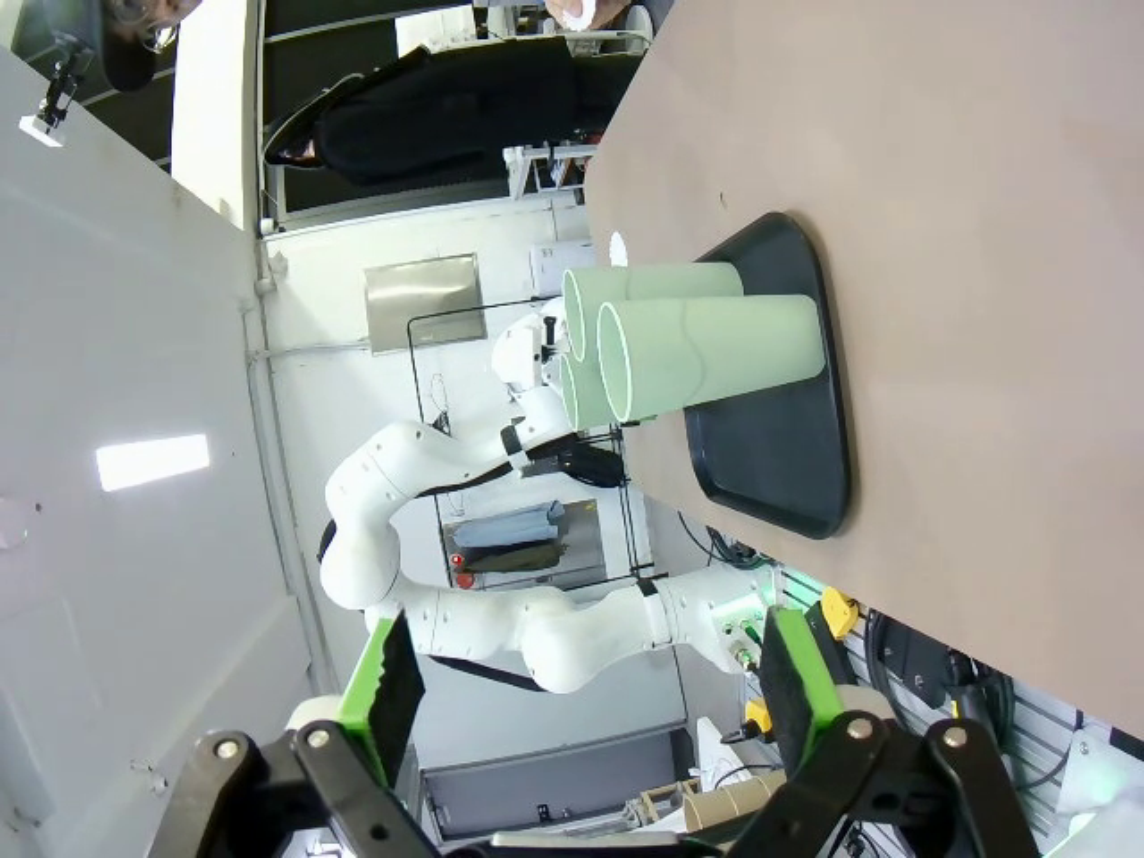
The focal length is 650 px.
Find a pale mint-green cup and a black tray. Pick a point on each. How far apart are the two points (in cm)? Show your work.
Pale mint-green cup: pixel (672, 353), depth ≈ 42.1 cm
Black tray: pixel (769, 447), depth ≈ 58.3 cm
Offset across the image ≈ 13.0 cm
Depth offset = 58.3 − 42.1 = 16.2 cm
Straight-line distance = √(offset across the image² + depth offset²) = √(13.0² + 16.2²) = 20.8 cm
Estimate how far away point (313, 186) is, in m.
4.17
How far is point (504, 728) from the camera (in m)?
4.48
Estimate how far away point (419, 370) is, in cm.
425.5
